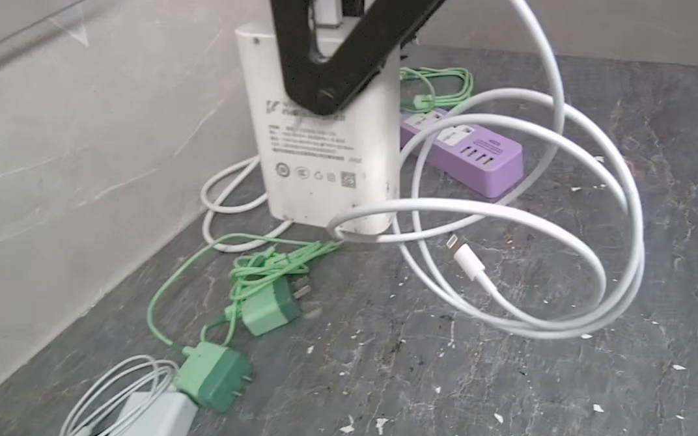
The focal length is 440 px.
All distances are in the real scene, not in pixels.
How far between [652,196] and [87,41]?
21.73 inches

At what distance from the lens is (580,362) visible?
0.919 feet

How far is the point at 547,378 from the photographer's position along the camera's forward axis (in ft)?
0.917

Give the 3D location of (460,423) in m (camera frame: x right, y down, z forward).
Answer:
(0.076, 0.129, 0.278)

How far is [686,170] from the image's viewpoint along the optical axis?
0.370 meters

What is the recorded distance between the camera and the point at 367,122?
13.0 centimetres

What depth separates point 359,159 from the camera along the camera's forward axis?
0.446 ft

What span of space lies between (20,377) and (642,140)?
2.125ft

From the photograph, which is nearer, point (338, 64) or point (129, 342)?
point (338, 64)

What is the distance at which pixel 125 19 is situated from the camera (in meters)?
0.491

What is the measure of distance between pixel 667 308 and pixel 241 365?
1.055 ft

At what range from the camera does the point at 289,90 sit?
0.127 m

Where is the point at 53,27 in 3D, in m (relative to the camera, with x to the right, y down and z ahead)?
(-0.274, -0.165, 0.451)

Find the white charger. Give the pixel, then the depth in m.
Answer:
(327, 156), 0.139 m

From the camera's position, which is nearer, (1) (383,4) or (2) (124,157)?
(1) (383,4)

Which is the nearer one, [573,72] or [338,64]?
[338,64]

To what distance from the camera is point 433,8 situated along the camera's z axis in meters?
0.107

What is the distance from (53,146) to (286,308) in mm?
291
